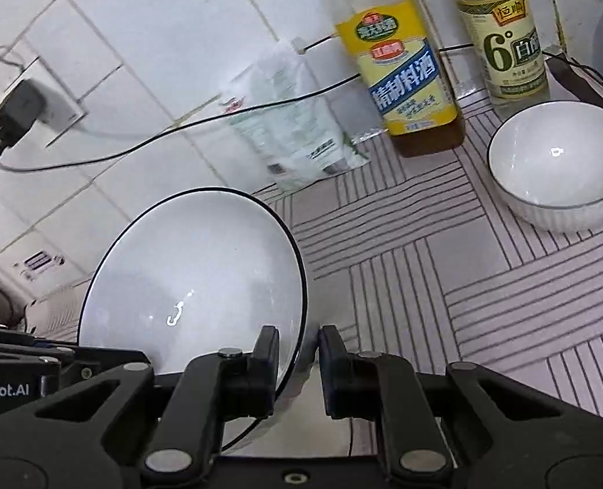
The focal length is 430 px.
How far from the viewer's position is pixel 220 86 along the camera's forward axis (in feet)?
1.41

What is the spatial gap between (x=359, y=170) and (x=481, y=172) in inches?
5.19

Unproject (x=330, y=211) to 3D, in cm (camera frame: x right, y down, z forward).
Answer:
(2.9, -3.3, 42.7)

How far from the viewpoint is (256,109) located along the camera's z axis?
40.7 centimetres

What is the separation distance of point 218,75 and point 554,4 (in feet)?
1.24

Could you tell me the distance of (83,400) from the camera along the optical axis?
0.07 meters

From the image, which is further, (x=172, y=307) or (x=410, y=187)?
(x=410, y=187)

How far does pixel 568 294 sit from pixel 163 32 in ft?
1.39

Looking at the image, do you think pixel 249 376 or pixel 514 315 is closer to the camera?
pixel 249 376

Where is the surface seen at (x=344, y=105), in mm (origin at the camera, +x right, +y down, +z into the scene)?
(47, -150, 448)

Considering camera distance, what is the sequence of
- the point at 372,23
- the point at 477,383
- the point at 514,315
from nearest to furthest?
the point at 477,383 → the point at 514,315 → the point at 372,23

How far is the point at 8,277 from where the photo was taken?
62.6 cm

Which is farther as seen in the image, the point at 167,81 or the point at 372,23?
the point at 167,81

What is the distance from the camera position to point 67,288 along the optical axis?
1.980ft

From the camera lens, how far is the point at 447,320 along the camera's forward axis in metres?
0.29

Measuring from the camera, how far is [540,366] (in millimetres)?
235

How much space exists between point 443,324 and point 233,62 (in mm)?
320

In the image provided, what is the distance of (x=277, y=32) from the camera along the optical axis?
38.9 centimetres

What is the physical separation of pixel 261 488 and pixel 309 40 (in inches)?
16.49

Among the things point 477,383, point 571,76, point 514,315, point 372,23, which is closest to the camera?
point 477,383

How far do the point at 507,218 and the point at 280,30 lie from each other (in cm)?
27.5

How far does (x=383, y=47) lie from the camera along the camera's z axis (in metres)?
0.33

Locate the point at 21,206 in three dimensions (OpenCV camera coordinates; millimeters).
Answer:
(-400, -54, 522)
